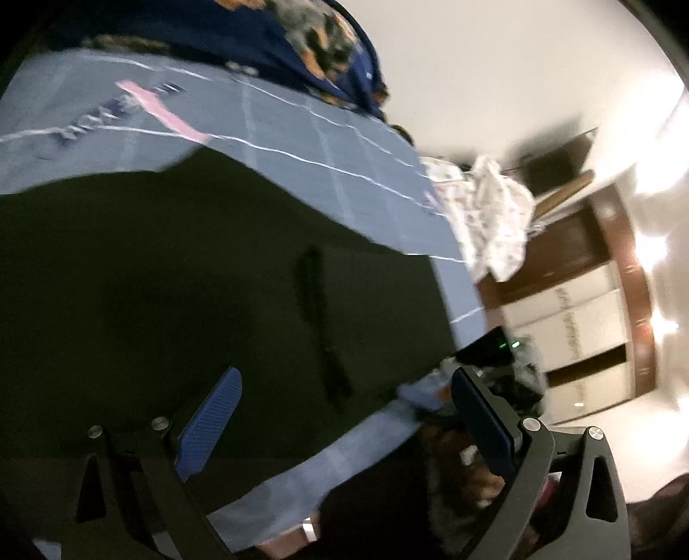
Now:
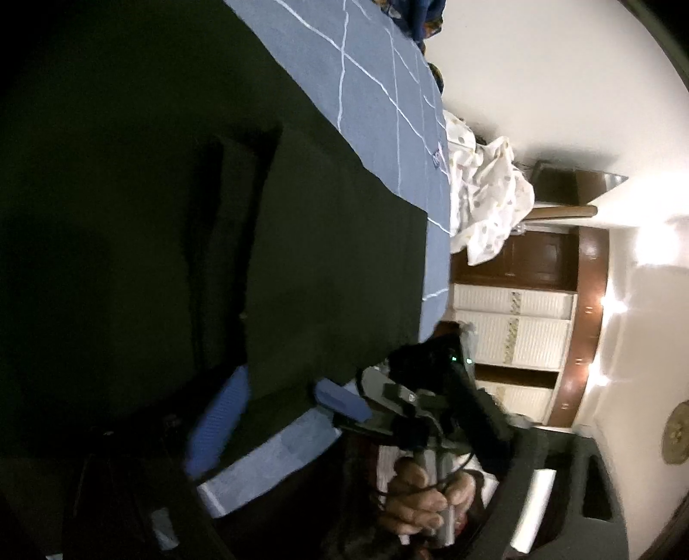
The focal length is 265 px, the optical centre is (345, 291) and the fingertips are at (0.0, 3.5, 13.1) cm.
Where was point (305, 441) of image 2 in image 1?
[391, 428]
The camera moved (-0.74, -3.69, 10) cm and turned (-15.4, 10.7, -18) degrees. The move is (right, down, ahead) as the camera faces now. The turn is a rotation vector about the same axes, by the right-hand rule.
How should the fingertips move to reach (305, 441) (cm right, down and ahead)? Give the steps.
Same point in image 1: (391, 428)
Lens distortion: noticeable, but triangulation still works here
Without the rotation = (391, 428) rotated by (15.4, -10.7, 18) degrees = (310, 347)
Shift in y = 347 - 441 = -94 px
Pixels from centre = 347 - 291 = 56 px
Depth = (focal length × move down - pixels from centre × move ahead) / shift = (265 × (-3.69) - 56 × 10) / (-94) = (-977.85 - 560) / (-94) = -1537.85 / (-94) = 16.4 cm
Right of the camera ≈ -2.8 cm
Down from the camera ≈ 10.6 cm
From the fingertips = (right, down, depth) - fingertips = (-2.8, 10.6, 16.4) - (0.0, 3.5, 13.1) = (-2.8, 7.1, 3.3) cm
If I closed now, would that point be between the fingertips? no
